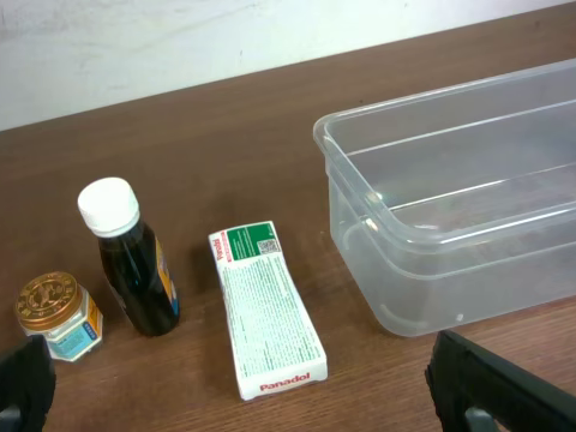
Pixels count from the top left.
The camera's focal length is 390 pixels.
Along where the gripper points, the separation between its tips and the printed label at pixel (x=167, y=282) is 141 millimeters.
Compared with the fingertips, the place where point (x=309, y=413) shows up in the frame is lower.
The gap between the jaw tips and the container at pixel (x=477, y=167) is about 311 millimeters.
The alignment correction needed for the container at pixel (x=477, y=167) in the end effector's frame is 195 millimeters to the right and 33 millimeters down.
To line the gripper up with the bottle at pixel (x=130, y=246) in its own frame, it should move 64 millimeters to the left and 40 millimeters down.
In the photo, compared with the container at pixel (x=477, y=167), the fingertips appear lower.
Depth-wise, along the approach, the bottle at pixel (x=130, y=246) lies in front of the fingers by 120 millimeters.
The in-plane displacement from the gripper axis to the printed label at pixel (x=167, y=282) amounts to 50 millimeters to the left and 80 millimeters down.
